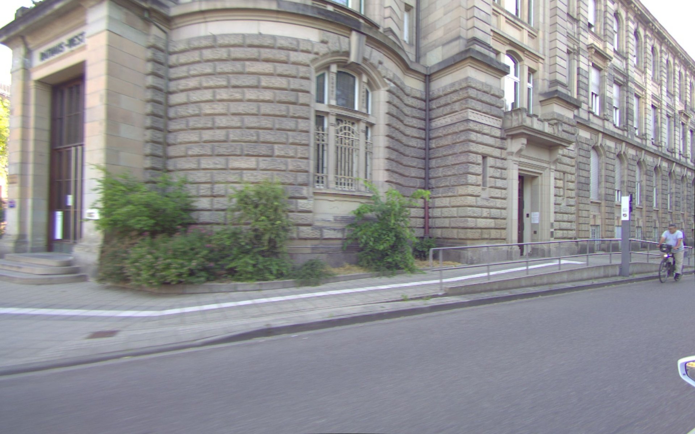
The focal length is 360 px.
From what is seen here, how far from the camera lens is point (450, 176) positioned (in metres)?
12.1

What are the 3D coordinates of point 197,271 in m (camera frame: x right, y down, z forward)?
(-3.16, 1.02, 7.35)

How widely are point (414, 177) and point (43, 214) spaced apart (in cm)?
1203

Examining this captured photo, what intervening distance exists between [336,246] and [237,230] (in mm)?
2842

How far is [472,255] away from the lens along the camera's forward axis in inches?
460

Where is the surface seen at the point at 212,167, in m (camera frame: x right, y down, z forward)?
(-3.58, -1.30, 9.30)

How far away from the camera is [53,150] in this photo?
36.7 ft

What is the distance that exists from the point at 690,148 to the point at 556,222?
29.7 m

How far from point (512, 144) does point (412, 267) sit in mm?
6384

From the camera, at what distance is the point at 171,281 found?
23.8 ft

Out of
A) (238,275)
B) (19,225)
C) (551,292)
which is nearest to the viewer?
(238,275)

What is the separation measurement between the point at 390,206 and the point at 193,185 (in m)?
5.35

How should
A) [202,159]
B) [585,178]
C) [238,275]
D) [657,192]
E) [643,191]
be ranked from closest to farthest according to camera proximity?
[238,275], [202,159], [585,178], [643,191], [657,192]

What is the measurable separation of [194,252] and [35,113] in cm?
798

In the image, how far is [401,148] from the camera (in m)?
12.2

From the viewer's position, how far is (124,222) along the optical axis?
7.79 meters

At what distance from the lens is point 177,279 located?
7461 millimetres

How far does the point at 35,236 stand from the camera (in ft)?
35.6

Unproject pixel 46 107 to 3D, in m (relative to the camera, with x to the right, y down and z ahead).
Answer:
(-9.41, -3.34, 11.06)

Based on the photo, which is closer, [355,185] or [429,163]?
[355,185]

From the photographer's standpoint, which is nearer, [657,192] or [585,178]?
[585,178]

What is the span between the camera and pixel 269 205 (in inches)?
319

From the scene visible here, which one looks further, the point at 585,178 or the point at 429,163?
the point at 585,178
